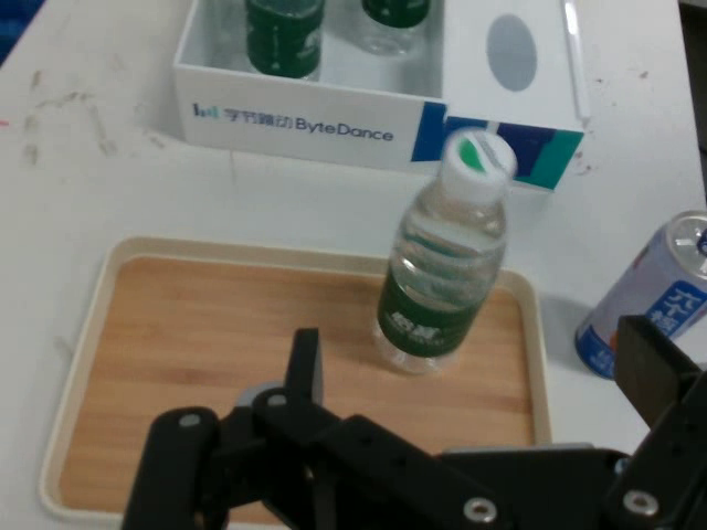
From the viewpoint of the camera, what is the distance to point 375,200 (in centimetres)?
52.8

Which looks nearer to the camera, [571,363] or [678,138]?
[571,363]

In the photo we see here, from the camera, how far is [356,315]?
1.530 feet

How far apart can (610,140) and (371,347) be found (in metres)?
0.302

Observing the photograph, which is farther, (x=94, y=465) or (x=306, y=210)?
(x=306, y=210)

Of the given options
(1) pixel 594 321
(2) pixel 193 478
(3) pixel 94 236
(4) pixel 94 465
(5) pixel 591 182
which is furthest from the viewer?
(5) pixel 591 182

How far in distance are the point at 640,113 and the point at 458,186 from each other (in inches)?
15.11

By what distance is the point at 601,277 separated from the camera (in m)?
0.508

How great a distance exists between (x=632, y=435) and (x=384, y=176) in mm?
262

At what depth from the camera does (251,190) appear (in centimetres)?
52.1

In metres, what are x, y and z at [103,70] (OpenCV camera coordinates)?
(-0.214, -0.166, 0.576)

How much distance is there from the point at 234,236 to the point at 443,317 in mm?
187

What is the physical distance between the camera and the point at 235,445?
5.06 inches

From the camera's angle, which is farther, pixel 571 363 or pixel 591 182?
pixel 591 182

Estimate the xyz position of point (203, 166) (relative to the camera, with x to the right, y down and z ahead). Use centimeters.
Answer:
(-11.9, -7.8, 52.9)

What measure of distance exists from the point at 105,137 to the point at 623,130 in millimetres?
442

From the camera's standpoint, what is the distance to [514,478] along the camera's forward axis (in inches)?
4.43

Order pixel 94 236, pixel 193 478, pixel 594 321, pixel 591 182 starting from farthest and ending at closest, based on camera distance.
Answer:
1. pixel 591 182
2. pixel 94 236
3. pixel 594 321
4. pixel 193 478

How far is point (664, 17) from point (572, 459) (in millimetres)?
712

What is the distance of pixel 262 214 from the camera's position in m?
0.509

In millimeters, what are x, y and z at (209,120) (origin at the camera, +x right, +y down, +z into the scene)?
(-111, -110, 513)

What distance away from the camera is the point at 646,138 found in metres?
0.596

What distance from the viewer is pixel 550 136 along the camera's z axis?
1.612 feet
